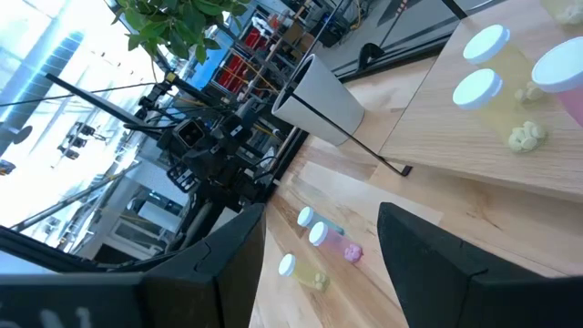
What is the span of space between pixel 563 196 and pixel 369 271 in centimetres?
19.9

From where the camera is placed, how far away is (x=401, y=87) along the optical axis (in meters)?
0.50

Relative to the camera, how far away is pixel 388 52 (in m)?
0.60

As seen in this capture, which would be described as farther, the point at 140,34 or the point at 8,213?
the point at 8,213

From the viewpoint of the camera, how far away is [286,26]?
3848mm

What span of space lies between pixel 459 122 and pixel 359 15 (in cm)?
433.3

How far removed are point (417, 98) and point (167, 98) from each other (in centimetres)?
160.5

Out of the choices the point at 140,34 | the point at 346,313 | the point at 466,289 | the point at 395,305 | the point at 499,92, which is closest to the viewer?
the point at 466,289

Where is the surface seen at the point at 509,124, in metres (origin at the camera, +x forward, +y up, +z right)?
(0.190, 0.027, 0.138)

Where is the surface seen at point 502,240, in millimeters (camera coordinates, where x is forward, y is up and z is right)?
(223, -56, 157)

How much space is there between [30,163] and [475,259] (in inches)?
185.66

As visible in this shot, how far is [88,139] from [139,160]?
0.65 metres

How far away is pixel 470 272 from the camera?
5.9 centimetres

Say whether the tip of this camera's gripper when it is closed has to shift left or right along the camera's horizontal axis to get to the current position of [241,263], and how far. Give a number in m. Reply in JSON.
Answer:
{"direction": "left", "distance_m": 0.025}

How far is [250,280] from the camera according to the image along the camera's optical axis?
0.09m

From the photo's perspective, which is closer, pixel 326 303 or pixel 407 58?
pixel 326 303

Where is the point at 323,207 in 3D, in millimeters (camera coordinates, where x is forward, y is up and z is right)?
(497, -68, 46)

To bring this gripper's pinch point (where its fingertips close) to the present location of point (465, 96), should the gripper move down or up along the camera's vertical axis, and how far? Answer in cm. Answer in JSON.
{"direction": "up", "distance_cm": 6.3}

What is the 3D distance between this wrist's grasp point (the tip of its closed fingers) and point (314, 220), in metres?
0.28

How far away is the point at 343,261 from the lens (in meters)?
0.37

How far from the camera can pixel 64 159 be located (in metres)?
3.67

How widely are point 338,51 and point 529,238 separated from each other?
3951mm

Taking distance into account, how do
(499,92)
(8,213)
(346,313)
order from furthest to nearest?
1. (8,213)
2. (346,313)
3. (499,92)

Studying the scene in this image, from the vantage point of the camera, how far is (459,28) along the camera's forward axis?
13.60 inches

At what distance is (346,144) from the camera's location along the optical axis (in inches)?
22.12

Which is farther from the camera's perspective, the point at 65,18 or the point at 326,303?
the point at 65,18

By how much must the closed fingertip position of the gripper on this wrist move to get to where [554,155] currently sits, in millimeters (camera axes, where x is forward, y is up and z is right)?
(71, 26, 148)
